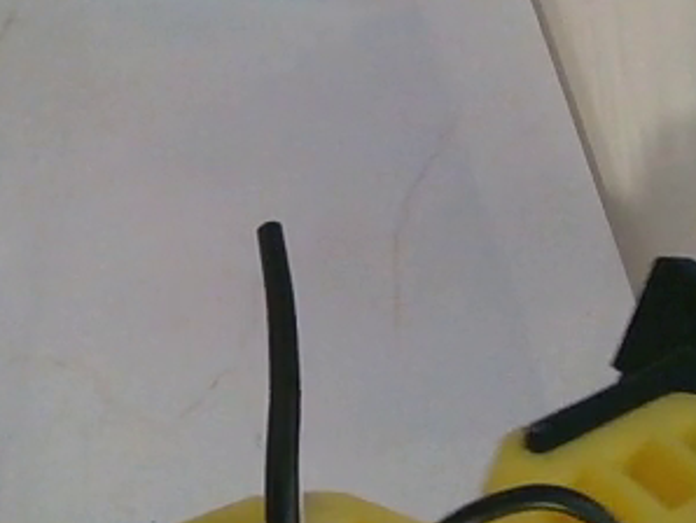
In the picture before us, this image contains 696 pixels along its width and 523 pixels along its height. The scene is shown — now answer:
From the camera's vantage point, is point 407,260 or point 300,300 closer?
point 300,300

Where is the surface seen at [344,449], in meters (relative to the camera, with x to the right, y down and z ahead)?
(-0.002, 0.092, 0.460)

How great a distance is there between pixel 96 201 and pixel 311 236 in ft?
0.434

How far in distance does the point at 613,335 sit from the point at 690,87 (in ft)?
0.679

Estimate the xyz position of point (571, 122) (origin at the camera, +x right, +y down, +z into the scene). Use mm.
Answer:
(182, -115, 762)

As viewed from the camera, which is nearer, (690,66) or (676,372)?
(676,372)

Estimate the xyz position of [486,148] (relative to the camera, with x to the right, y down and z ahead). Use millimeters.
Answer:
(96, -79, 644)

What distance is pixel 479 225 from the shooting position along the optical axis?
612mm

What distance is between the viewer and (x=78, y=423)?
350 mm

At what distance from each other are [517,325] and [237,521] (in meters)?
0.543

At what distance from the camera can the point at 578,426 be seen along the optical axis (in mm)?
131

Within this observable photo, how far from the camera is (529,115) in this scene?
70.8 cm

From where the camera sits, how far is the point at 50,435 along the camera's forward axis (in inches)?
13.38

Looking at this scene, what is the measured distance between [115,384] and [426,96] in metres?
0.318

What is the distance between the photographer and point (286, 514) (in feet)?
0.260

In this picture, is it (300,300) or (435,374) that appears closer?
(300,300)

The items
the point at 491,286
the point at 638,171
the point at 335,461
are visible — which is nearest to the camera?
the point at 335,461

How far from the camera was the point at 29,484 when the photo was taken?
12.94 inches

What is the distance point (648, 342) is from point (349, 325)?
1.060 feet

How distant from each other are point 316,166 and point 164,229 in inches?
4.66

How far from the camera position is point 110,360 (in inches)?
14.51

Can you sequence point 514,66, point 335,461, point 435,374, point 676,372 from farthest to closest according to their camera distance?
point 514,66 > point 435,374 > point 335,461 > point 676,372

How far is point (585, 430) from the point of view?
5.11 inches
